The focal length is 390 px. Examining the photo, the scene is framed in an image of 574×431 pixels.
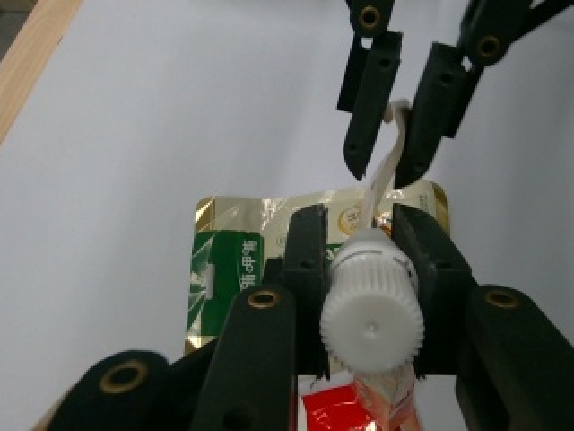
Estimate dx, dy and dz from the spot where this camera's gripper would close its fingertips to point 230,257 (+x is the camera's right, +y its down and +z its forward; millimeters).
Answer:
(-58, 23, 160)

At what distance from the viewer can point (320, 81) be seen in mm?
322

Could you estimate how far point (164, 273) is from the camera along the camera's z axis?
293mm

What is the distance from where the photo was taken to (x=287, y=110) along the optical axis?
319 millimetres

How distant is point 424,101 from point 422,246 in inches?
1.80

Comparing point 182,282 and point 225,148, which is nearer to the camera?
point 182,282

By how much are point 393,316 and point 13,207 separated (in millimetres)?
374

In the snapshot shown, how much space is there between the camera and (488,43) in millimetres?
97

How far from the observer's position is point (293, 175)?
29.7 cm

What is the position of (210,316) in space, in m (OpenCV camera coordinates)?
(-0.048, 0.065, 0.253)

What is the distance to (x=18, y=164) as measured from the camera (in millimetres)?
362

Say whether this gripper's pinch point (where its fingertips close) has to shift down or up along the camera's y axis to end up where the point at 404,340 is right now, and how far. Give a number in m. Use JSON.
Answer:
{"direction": "down", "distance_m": 0.017}

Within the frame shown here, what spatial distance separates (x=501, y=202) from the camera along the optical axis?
0.26 meters

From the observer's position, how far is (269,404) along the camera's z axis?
5.1 cm

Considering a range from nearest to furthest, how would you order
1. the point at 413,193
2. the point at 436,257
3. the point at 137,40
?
1. the point at 436,257
2. the point at 413,193
3. the point at 137,40

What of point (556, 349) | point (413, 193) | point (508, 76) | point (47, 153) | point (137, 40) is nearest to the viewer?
point (556, 349)

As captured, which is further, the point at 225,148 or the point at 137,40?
the point at 137,40

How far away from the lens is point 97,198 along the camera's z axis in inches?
13.00

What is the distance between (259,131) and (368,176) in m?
0.10

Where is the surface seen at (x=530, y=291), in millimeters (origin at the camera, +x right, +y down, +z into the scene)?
(153, 48, 232)

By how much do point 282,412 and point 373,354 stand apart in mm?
30

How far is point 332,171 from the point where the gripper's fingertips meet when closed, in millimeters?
184

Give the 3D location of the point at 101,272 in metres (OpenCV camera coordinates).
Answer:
(-0.140, 0.043, 0.305)

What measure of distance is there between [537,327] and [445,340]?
2.0 centimetres

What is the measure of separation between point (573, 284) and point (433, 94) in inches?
7.89

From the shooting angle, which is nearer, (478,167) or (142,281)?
(478,167)

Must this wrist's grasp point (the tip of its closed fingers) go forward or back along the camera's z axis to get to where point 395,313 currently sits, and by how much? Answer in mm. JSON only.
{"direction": "back", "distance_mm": 40}
